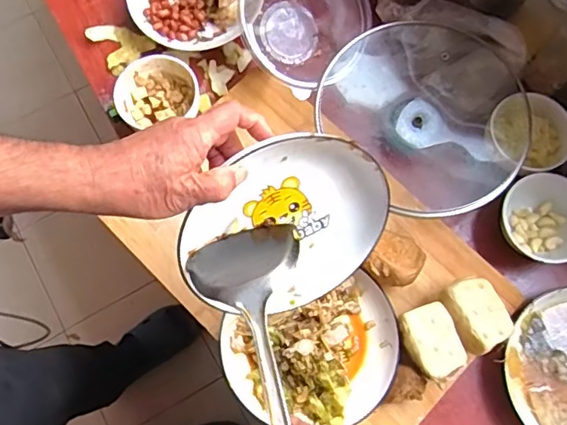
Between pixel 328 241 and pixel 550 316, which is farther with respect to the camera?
pixel 550 316

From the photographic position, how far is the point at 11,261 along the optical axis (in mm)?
1435

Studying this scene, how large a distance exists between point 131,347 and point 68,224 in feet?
1.237

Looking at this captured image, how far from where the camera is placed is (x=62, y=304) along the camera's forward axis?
1.421 metres

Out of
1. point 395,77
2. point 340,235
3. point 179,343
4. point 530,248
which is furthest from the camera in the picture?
point 179,343

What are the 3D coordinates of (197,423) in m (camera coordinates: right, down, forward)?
(-0.212, 0.523, 1.335)

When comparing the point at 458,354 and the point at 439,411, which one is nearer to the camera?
the point at 458,354

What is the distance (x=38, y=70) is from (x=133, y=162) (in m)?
1.505

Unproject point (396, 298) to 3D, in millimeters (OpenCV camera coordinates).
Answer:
(140, 106, 662)

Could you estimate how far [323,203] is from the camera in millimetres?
528

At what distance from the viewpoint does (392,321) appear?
2.075 feet

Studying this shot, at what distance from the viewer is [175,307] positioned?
1379 millimetres

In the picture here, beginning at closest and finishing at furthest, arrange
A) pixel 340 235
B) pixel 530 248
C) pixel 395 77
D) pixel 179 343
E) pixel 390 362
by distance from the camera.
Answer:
pixel 340 235
pixel 390 362
pixel 530 248
pixel 395 77
pixel 179 343

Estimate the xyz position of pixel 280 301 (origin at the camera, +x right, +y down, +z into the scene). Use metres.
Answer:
(-0.003, 0.093, 0.561)

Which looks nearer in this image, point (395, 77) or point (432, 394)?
point (432, 394)

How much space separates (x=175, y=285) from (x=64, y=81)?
1.257 m

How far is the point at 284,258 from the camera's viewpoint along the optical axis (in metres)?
0.434

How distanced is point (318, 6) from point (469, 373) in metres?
0.530

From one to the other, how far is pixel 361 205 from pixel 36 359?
1.735 feet

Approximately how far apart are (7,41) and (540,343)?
1.690m

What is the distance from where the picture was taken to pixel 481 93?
0.724 metres

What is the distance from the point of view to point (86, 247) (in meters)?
1.446

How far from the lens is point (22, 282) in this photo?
143.0 cm
